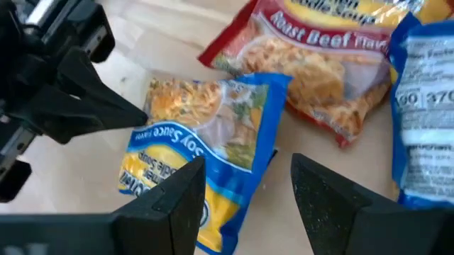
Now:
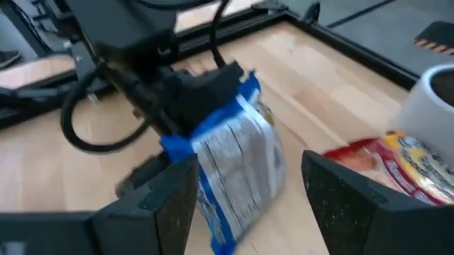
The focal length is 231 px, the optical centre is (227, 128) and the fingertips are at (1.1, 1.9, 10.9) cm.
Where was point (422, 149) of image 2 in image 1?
out of view
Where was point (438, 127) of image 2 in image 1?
out of view
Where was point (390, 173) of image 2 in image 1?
[277, 29]
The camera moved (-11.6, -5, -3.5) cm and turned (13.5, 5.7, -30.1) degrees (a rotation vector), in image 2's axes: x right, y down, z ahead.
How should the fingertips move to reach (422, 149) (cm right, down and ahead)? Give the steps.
In image 1: out of view, so can't triangulate
Estimated depth ≈ 23.5 cm
Right of the camera ≈ 20.1 cm
Down from the camera ≈ 2.2 cm
From the fingertips = (right, down, depth) − fingertips = (20.1, 2.2, 23.5) − (1.1, 1.9, 10.9) = (19.0, 0.3, 12.6) cm
Between the fingers? no
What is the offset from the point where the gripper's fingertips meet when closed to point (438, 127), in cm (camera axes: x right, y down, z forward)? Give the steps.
In image 1: out of view, so can't triangulate
Estimated depth ≈ 23.8 cm
Right of the camera ≈ 22.0 cm
Down from the camera ≈ -0.1 cm
From the fingertips = (right, down, depth) − fingertips = (22.0, -0.1, 23.8) − (1.1, 1.9, 10.9) = (20.9, -2.0, 12.9) cm
Between the fingers? no
